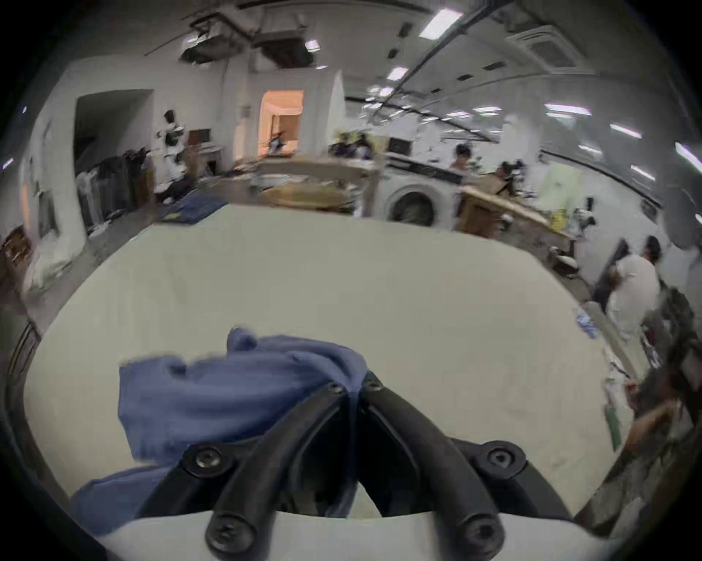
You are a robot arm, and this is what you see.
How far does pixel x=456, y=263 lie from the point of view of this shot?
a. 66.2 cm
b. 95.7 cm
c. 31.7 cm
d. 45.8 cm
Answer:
a. 66.2 cm
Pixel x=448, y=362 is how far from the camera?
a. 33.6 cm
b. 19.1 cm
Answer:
a. 33.6 cm
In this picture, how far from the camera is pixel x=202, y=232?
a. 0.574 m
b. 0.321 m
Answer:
a. 0.574 m
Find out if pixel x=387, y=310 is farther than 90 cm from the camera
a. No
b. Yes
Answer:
a. No
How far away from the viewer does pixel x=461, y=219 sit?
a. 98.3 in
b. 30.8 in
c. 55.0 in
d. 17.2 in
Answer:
c. 55.0 in
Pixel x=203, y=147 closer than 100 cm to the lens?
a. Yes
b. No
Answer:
b. No
